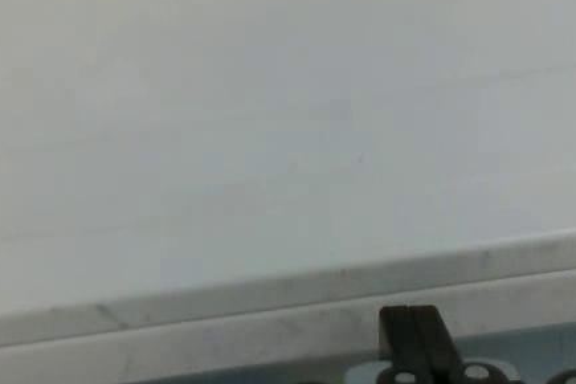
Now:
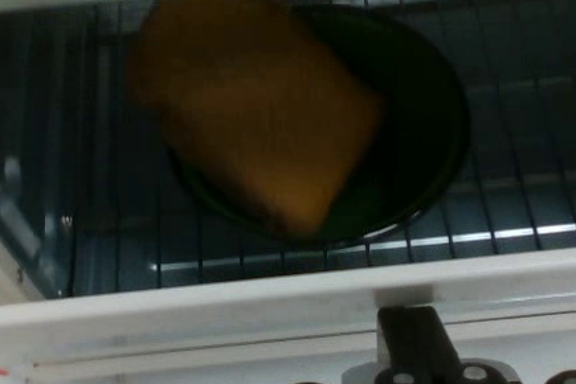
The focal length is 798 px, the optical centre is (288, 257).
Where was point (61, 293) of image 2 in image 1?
out of view
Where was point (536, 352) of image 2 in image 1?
out of view
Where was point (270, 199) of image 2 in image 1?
out of view
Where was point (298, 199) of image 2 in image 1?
out of view
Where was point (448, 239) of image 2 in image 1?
out of view
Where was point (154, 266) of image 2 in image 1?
out of view
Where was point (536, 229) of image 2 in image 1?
out of view
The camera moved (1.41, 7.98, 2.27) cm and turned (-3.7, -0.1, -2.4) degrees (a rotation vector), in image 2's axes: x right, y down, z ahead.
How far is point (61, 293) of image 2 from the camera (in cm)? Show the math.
Match in image 1: out of view, so can't triangulate
Depth ≈ 41.2 cm
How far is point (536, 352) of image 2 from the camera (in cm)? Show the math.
Match in image 1: out of view, so can't triangulate
Depth ≈ 45.4 cm
